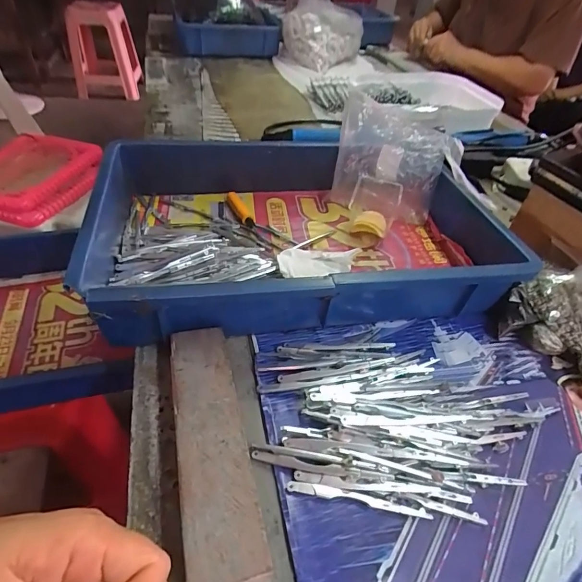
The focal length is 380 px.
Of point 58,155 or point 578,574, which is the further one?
point 58,155

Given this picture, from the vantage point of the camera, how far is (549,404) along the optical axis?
1.153 ft

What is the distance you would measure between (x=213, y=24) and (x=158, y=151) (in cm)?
81.2

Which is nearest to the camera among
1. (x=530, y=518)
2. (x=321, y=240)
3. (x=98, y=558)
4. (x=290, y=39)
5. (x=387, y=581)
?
(x=98, y=558)

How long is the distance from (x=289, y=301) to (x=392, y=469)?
0.152 meters

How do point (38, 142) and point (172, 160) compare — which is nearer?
point (172, 160)

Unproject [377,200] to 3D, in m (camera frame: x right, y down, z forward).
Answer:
(0.120, -0.126, 0.533)

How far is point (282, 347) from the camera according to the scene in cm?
36.1

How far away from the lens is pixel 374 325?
15.68 inches

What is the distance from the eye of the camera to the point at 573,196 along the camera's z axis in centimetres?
40.6

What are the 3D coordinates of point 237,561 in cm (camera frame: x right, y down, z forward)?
(-3.0, 15.4, 21.8)

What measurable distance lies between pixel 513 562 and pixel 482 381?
14.6 cm

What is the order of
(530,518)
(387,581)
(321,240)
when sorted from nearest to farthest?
(387,581), (530,518), (321,240)

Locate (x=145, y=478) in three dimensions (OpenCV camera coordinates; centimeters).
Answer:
(-10.4, 13.5, 27.4)

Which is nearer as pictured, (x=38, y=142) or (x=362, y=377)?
(x=362, y=377)

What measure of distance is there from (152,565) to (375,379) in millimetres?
209

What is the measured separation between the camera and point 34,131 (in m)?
1.091

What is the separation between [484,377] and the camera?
36.7 centimetres

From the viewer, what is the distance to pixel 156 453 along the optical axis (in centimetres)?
28.7

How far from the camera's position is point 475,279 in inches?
14.18

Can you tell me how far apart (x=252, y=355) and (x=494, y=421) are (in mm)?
216

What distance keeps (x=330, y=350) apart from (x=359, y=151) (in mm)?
299

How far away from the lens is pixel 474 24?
1072 millimetres
